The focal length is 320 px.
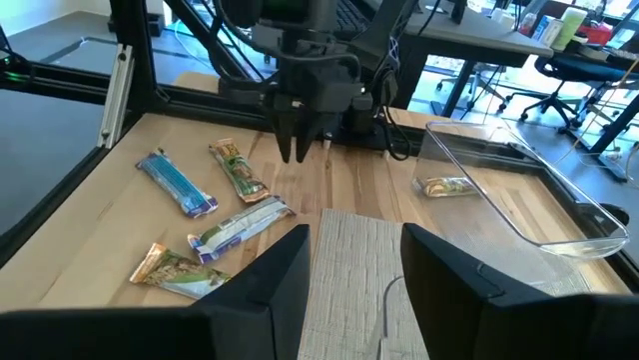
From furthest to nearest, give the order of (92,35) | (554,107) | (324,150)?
(554,107) > (92,35) > (324,150)

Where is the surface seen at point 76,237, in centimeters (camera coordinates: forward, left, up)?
(33.6, 26.1, -5.9)

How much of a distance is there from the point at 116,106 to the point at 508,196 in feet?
2.076

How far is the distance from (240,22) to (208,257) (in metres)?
0.232

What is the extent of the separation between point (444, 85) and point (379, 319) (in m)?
3.448

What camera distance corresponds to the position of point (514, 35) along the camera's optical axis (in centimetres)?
88.7

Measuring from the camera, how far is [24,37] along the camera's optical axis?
2699 mm

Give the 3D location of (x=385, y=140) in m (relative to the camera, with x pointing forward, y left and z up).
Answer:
(0.570, -0.107, 0.071)

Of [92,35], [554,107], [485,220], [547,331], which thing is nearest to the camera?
[547,331]

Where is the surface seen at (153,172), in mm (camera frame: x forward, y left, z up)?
(416, 221, 11)

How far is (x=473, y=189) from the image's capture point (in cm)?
37.1

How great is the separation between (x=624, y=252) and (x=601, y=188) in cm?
253.6

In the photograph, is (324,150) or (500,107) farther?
(500,107)

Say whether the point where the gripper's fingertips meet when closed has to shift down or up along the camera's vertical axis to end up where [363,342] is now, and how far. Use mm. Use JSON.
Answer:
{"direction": "down", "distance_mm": 136}

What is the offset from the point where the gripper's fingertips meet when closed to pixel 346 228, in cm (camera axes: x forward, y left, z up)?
(31.4, -1.8, -4.3)

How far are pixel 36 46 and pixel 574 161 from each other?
177.80 inches

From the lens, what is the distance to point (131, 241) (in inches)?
13.61

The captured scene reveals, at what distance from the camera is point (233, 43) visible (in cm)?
49.0

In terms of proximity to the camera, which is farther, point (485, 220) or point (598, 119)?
point (598, 119)

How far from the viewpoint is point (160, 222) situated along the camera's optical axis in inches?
14.67

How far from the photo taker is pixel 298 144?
410 millimetres

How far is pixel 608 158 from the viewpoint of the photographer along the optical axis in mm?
2770

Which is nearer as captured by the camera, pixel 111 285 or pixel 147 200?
pixel 111 285

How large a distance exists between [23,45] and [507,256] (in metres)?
3.637

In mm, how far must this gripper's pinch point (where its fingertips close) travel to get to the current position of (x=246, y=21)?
253

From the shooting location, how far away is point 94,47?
2.790 metres

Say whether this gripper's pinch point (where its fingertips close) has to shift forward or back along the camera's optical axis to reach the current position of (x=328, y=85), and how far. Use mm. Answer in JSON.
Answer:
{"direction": "forward", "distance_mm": 209}
